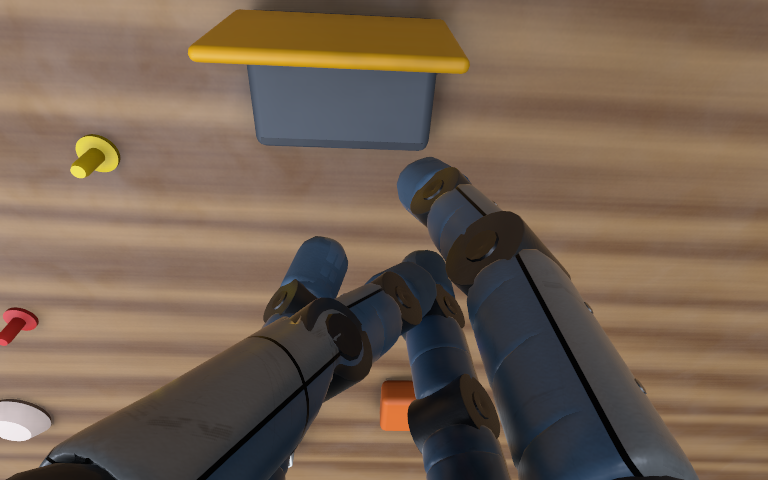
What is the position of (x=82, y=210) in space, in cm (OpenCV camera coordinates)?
(-20.2, -2.0, 29.7)

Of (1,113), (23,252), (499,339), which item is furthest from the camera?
(23,252)

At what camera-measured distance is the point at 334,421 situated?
0.459 metres

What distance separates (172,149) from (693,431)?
584 mm

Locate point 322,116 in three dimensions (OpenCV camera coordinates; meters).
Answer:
(-0.034, -0.068, 0.242)

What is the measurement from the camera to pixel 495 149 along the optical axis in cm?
27.7

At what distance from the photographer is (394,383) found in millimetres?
411

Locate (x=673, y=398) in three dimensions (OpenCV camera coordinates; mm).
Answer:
(293, 161, 448)

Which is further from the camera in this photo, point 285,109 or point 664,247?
point 664,247

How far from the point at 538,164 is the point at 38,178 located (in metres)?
0.319

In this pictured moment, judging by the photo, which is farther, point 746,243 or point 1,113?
point 746,243

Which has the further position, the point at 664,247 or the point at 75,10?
the point at 664,247

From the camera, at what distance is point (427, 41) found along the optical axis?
17.3 centimetres

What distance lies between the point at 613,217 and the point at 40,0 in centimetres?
36.0

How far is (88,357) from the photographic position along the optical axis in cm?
38.8

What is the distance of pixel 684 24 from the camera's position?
0.235 metres

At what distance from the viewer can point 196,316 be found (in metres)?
0.361

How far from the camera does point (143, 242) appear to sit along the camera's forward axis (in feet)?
1.030

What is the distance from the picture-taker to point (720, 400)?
1.483 ft

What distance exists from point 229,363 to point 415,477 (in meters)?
0.550

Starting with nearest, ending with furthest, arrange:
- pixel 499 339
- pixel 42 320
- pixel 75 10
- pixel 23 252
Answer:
1. pixel 499 339
2. pixel 75 10
3. pixel 23 252
4. pixel 42 320

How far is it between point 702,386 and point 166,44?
536 mm

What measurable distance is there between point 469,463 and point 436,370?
0.083ft
